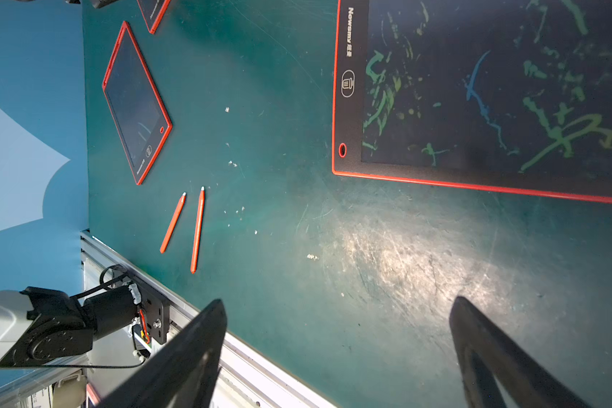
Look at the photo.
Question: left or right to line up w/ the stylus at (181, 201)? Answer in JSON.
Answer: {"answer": "left"}

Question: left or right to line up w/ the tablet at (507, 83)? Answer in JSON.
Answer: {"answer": "right"}

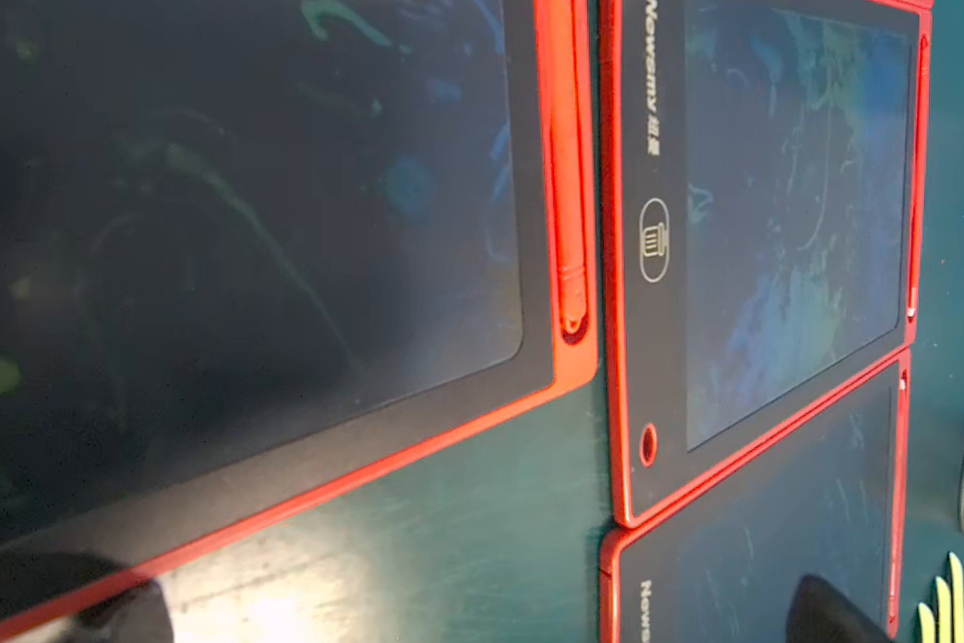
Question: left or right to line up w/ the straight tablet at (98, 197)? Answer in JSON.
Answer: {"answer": "left"}

